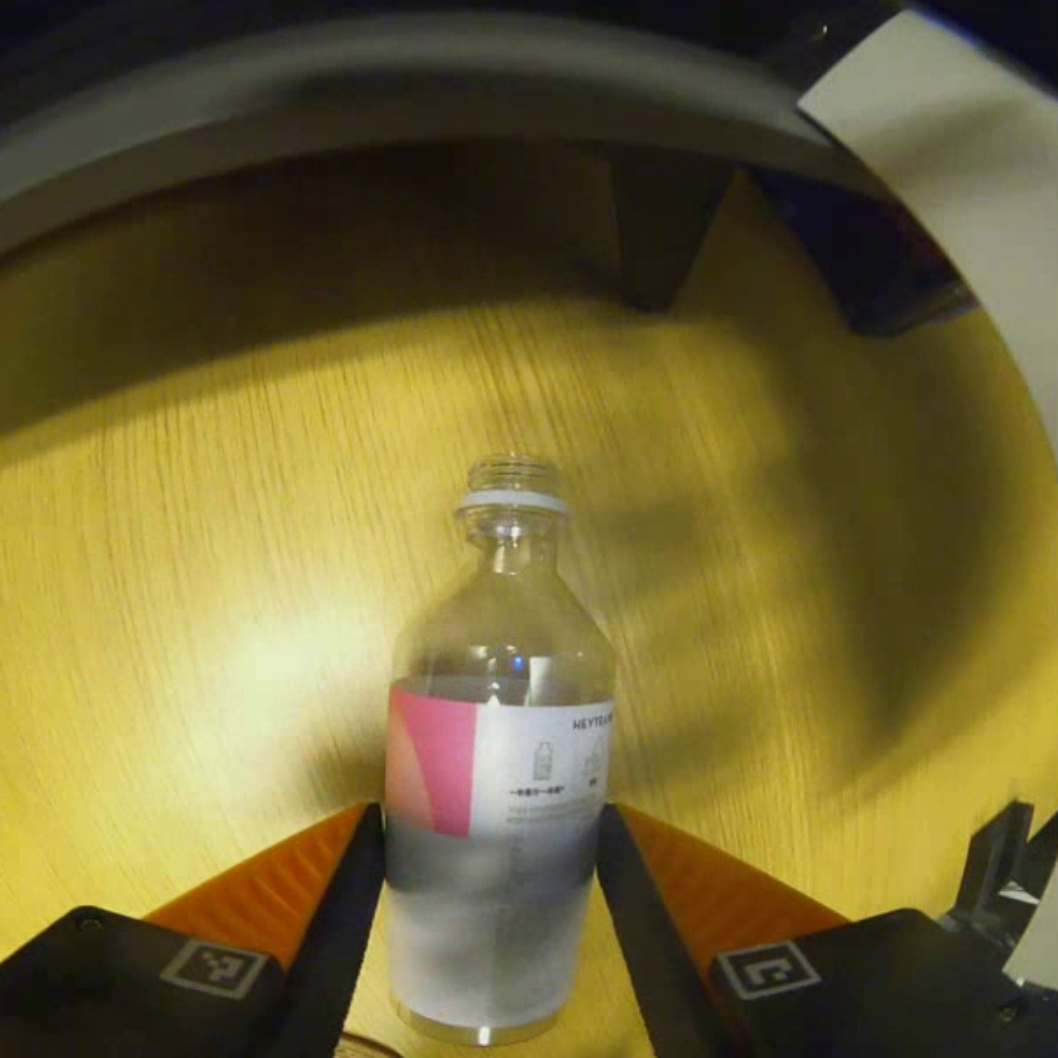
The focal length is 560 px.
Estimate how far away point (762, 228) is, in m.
0.20
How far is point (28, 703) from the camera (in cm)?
15.1
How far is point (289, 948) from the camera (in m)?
0.07
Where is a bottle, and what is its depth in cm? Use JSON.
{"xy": [500, 698], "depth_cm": 12.3}
